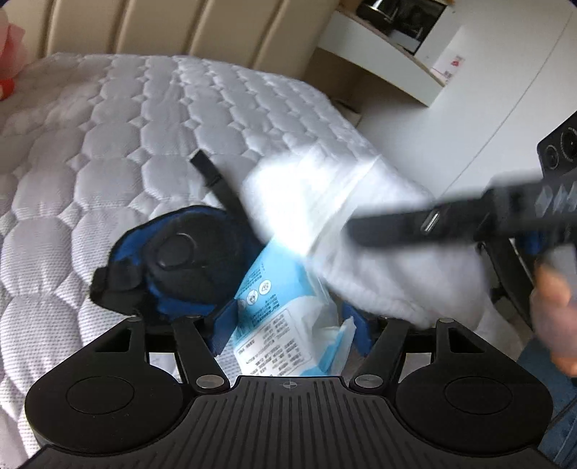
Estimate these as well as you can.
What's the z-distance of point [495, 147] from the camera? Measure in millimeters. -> 973 millimeters
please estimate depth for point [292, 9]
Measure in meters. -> 0.520 meters
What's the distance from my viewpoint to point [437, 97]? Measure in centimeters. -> 117.4 centimeters
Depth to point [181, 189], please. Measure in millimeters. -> 246 millimeters
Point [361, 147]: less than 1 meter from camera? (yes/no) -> yes
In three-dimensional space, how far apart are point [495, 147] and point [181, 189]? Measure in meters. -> 1.380 meters
